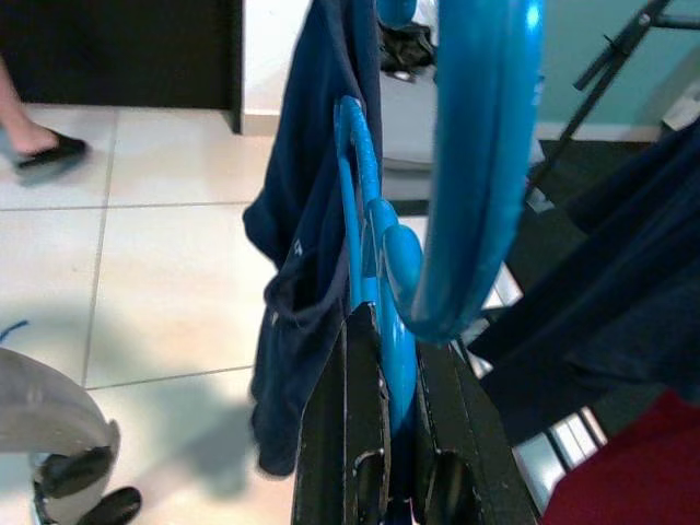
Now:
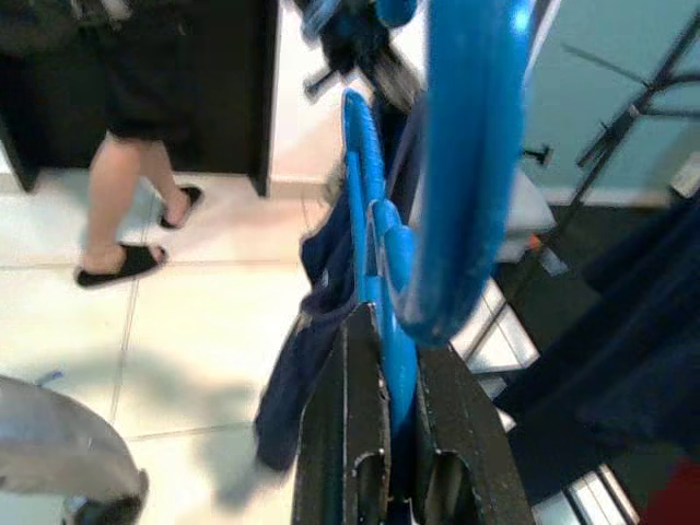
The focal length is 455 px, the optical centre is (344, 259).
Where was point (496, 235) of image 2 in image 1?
on the gripper
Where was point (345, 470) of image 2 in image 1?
on the gripper
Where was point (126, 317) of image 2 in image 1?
[93, 264]
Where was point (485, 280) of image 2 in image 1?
on the gripper
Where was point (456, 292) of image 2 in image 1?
on the gripper
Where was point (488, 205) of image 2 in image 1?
on the gripper
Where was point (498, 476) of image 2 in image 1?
on the gripper
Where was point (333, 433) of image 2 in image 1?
on the gripper
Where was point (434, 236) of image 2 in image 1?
on the gripper
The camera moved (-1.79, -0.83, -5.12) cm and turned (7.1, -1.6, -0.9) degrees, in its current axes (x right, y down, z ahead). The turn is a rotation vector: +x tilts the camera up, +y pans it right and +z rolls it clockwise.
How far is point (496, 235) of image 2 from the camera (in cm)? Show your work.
Match in image 1: it moves with the camera, so can't triangulate
Depth by eye ~ 4.9 cm
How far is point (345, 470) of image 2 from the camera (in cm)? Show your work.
Match in image 1: it moves with the camera, so can't triangulate
Depth by eye ~ 6.1 cm
